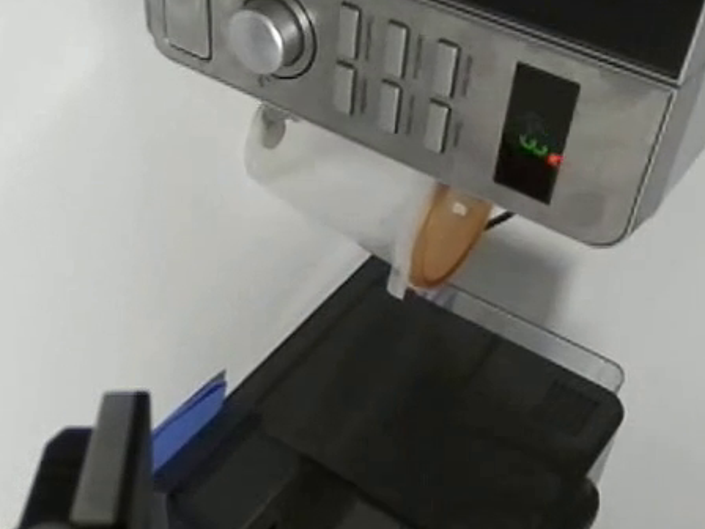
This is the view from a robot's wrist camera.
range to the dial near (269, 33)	0.462 m
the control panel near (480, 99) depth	0.431 m
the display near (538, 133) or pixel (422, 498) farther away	pixel (422, 498)
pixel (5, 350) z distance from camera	0.597 m
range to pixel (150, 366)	0.743 m
